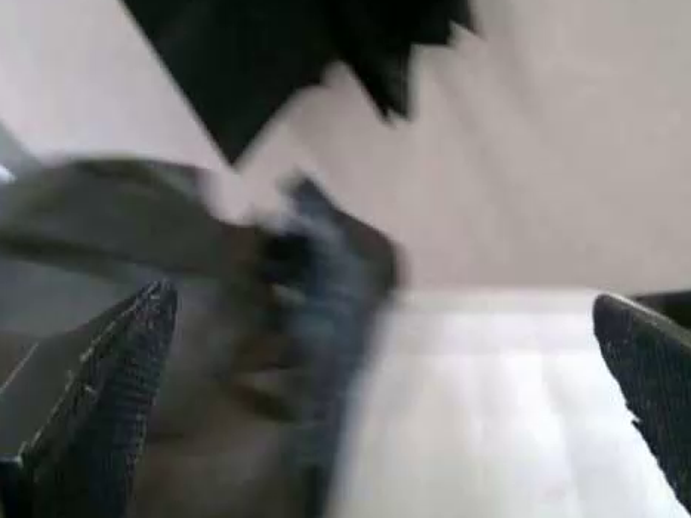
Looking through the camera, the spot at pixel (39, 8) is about 55.4 cm away.
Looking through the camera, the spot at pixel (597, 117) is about 47.8 cm away.
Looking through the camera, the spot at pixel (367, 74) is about 37.4 cm away.
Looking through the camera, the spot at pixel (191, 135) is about 62.7 cm away.
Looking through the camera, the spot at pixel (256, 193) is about 66.6 cm away.
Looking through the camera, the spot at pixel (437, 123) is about 52.6 cm away.
